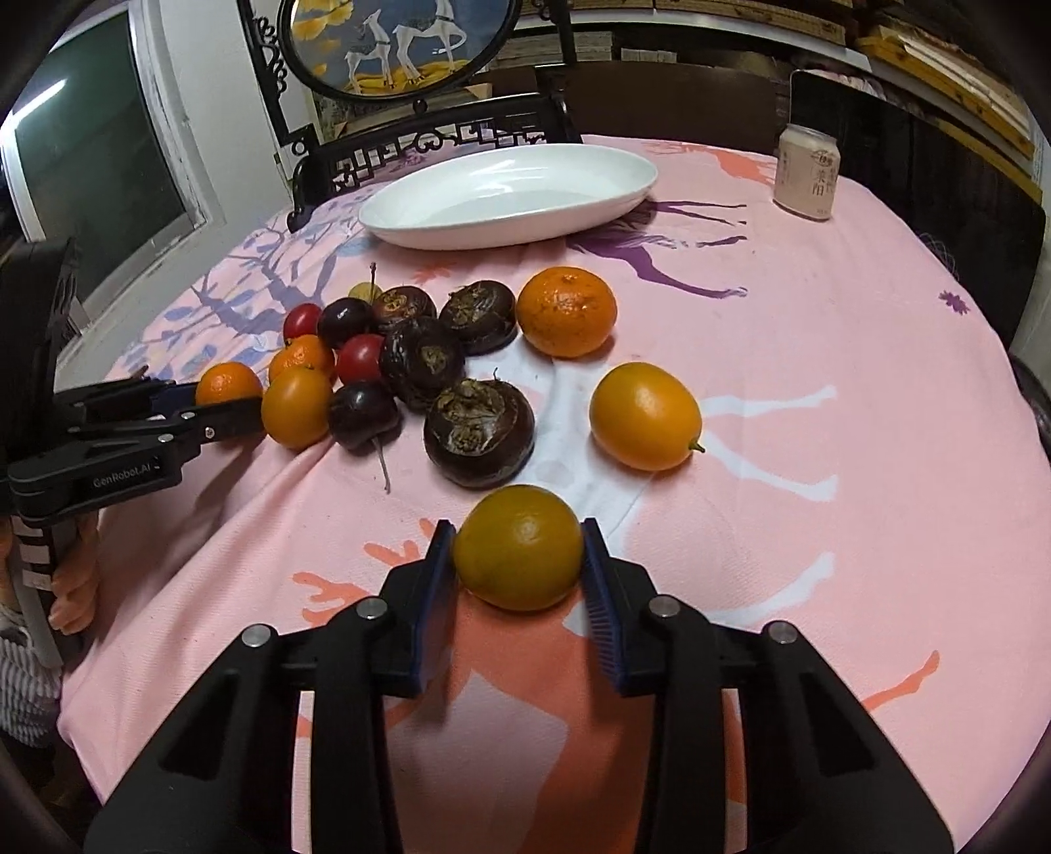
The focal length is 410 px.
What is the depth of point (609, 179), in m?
0.32
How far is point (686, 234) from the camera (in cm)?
25.1
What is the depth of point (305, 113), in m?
0.99
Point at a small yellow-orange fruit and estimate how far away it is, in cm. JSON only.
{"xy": [519, 546], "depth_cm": 9.9}
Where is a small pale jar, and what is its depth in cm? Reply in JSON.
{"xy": [806, 173], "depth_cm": 24.2}
